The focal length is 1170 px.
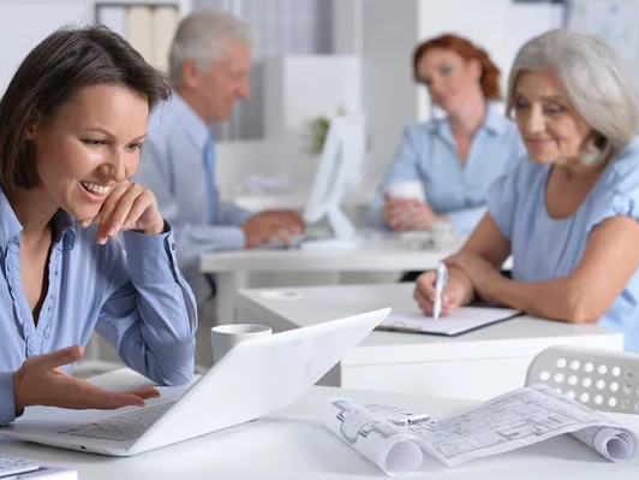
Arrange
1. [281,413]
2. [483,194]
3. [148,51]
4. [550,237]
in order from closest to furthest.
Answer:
[281,413] → [550,237] → [483,194] → [148,51]

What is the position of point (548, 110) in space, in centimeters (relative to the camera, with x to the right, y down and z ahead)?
(55, -31, 282)

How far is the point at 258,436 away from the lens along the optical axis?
163 cm

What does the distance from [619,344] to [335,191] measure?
1.68 meters

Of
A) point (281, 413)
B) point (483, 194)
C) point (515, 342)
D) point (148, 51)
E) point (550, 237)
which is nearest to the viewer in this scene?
point (281, 413)

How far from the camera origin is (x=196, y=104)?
4.24m

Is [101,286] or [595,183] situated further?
[595,183]

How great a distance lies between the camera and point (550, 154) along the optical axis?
2.81m

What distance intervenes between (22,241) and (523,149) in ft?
9.92

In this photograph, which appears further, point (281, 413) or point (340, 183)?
point (340, 183)

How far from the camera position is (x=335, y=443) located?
1607 mm

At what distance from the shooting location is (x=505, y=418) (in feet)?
5.27

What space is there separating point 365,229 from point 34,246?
2671 mm

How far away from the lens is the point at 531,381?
2045 millimetres

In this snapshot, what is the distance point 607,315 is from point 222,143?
415 cm

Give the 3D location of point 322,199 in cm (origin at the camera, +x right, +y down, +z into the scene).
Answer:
(1, -14, 397)

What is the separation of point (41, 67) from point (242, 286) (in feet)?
6.49

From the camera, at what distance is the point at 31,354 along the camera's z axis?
1.86 metres

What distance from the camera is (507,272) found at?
3130 millimetres

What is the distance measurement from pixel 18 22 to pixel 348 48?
7.12ft

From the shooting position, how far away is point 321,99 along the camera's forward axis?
6715 millimetres

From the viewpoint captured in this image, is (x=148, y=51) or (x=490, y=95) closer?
(x=490, y=95)

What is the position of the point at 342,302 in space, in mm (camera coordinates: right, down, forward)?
(57, 153, 2864)
